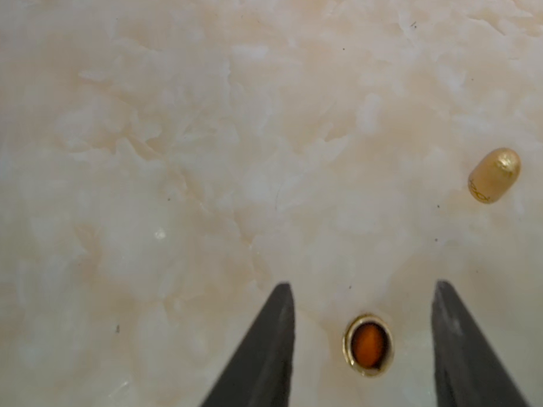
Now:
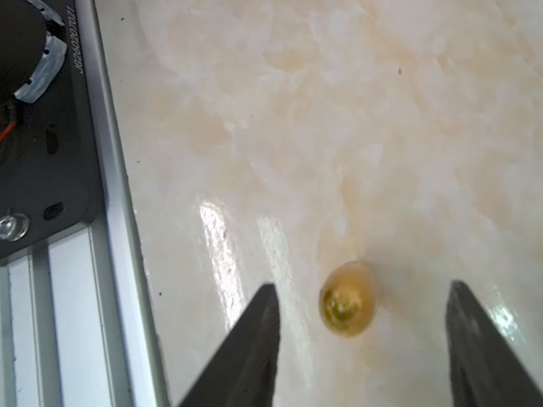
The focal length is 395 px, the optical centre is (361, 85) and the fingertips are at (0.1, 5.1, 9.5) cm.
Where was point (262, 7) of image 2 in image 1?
out of view
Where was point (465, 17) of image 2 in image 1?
[199, 243]
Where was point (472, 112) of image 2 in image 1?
[194, 373]
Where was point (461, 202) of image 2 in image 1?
out of view
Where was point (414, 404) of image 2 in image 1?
out of view
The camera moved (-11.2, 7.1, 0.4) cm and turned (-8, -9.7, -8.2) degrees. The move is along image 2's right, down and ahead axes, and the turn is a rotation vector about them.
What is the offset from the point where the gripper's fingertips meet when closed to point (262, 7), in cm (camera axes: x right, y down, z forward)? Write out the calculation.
Match in image 1: out of view, so can't triangulate
Depth ≈ 23.1 cm
Right of the camera ≈ -5.7 cm
Down from the camera ≈ -4.2 cm
Offset = (right, down, depth) - fingertips = (-5.7, -4.2, 23.1) - (0.1, 5.1, 9.5) = (-5.8, -9.3, 13.6) cm
Is that point where the fingertips would close? no
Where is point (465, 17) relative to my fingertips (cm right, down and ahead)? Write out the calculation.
Match in image 1: (199, 243)
Lens distortion: small
Without the rotation = (199, 243) rotated by (8, 9.7, 8.2) degrees = (262, 158)
Shift in x = 262 - 465 = -203 px
Pixels from centre = 262 - 361 = -99 px
Depth = (focal length × move right - pixels from centre × move ahead) / shift = (395 × (-11.2) - (-99) × 0.4) / (-203) = (-4424 - (-39.6)) / (-203) = -4384.4 / (-203) = 21.6 cm
Right of the camera ≈ 5.7 cm
Down from the camera ≈ -3.4 cm
Offset = (right, down, depth) - fingertips = (5.7, -3.4, 21.6) - (0.1, 5.1, 9.5) = (5.6, -8.5, 12.1) cm
Is that point where the fingertips would close? no
